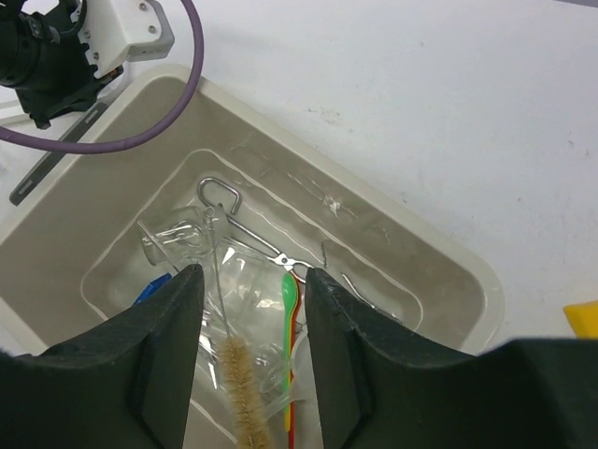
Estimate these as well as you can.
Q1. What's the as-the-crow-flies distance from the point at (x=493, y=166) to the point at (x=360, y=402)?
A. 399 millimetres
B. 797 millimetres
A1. A

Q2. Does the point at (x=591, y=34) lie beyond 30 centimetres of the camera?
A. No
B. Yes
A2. B

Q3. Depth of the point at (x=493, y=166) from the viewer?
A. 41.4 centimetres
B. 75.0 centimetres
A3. A

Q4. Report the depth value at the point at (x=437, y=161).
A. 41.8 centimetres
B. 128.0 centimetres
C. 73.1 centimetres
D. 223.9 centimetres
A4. A

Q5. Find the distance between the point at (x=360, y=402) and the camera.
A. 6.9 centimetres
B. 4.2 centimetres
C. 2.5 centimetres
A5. A

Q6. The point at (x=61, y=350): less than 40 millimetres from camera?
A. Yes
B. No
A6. B

